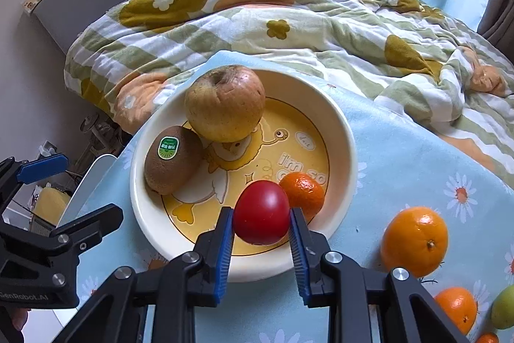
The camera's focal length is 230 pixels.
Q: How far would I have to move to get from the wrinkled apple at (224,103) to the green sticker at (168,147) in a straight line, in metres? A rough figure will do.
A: 0.06 metres
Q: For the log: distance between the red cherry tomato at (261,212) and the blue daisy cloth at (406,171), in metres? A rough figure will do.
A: 0.17 metres
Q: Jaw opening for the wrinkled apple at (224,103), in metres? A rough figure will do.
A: 0.07 metres
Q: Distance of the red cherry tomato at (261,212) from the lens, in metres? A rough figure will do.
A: 0.10 metres
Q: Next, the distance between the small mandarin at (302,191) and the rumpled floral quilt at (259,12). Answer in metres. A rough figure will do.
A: 0.61 metres
